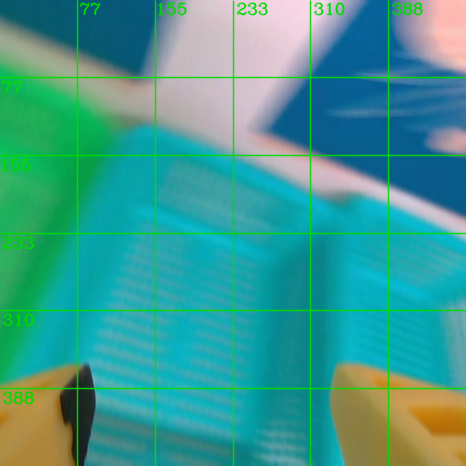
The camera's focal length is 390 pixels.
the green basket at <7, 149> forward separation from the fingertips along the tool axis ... 0.356 m.
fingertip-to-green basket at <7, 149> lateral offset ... Left: 0.222 m.
